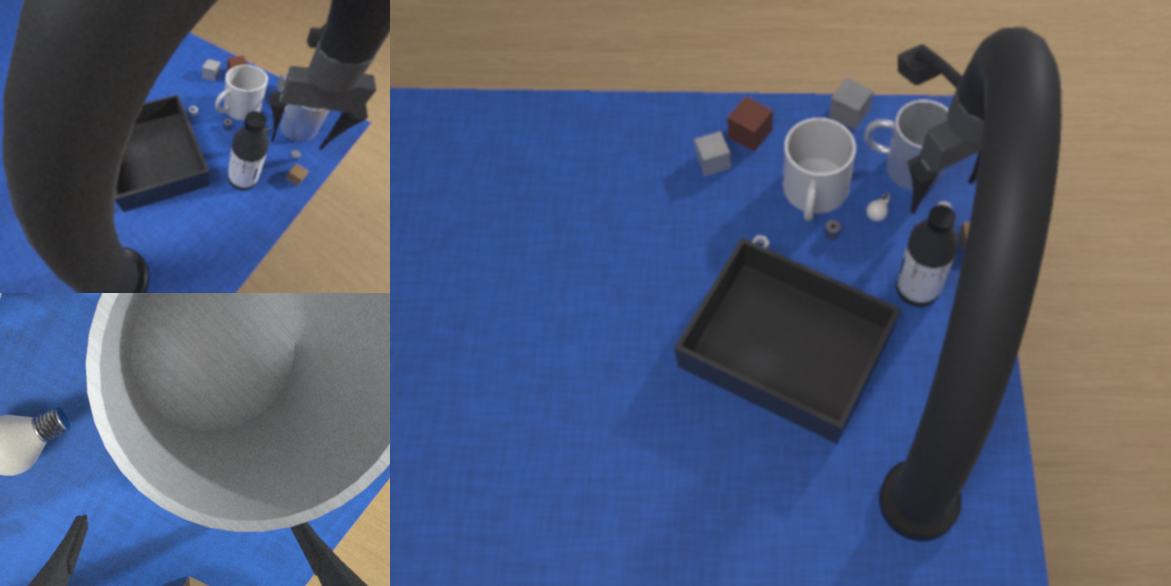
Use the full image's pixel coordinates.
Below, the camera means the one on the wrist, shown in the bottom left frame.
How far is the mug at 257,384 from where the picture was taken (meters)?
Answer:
Its depth is about 0.18 m.
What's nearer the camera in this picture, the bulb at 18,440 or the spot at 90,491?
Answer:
The bulb at 18,440 is closer.
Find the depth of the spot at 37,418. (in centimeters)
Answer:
It's 17 cm away.
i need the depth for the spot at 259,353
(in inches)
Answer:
Somewhere near 7 in.
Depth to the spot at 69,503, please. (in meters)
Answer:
Maybe 0.20 m.
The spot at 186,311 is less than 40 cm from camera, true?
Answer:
Yep.
